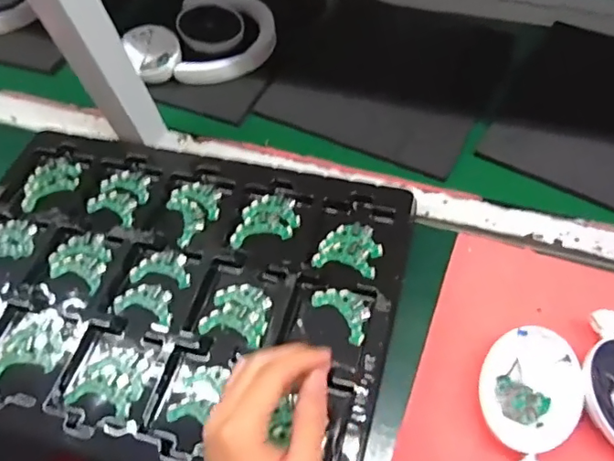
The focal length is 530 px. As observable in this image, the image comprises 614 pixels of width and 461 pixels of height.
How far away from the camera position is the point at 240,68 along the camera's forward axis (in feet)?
2.260

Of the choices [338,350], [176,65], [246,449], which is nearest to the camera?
[246,449]

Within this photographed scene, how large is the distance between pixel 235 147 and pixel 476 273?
311 millimetres

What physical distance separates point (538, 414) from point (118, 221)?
1.467 ft

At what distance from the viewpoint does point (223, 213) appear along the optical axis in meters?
0.566

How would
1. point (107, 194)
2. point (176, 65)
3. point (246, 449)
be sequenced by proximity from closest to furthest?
point (246, 449), point (107, 194), point (176, 65)

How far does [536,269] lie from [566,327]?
0.061m

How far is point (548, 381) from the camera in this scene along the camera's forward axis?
427 mm

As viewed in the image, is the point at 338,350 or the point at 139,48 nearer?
the point at 338,350

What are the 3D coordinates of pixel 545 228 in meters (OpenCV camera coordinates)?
(0.245, -0.003, 0.522)

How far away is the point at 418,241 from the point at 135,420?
31.2 cm

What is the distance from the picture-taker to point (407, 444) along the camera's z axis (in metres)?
0.439

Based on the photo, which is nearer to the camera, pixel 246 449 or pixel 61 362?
pixel 246 449

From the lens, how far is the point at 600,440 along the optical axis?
40.6 cm

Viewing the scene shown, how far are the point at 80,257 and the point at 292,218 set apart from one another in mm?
218

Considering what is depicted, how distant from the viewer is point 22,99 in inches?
29.04

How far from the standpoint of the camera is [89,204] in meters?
0.595

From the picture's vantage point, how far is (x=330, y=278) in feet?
1.671

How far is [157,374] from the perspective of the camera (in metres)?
0.485

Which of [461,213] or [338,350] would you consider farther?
[461,213]

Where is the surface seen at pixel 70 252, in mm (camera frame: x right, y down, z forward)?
(-239, 21, 565)

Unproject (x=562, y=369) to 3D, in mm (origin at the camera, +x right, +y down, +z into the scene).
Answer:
(210, 113, 424)

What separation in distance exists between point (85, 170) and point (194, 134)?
0.421 ft
